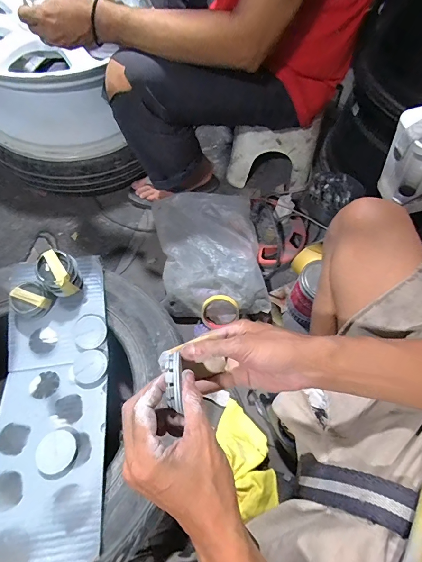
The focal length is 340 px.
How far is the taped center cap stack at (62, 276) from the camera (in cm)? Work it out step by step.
Edge pixels: (58, 250), (58, 297)
True span: about 8.2 cm
Span in pixels = 297 - 250 = 47 px
Depth = focal length * true span / span in pixels = 340 * 8.2 / 47 = 59.3 cm
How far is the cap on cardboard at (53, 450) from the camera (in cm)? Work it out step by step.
Edge pixels: (56, 429), (56, 475)
True span: about 6.9 cm
Span in pixels = 475 - 429 = 46 px
Depth = focal length * true span / span in pixels = 340 * 6.9 / 46 = 51.0 cm
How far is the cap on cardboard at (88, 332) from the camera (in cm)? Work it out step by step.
Edge pixels: (89, 314), (89, 350)
True span: about 6.4 cm
Span in pixels = 350 - 314 = 36 px
Depth = focal length * true span / span in pixels = 340 * 6.4 / 36 = 60.4 cm
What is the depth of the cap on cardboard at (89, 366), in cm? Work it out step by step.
Edge pixels: (88, 350), (88, 387)
True span: about 6.4 cm
Span in pixels = 387 - 350 = 37 px
Depth = focal length * true span / span in pixels = 340 * 6.4 / 37 = 58.8 cm
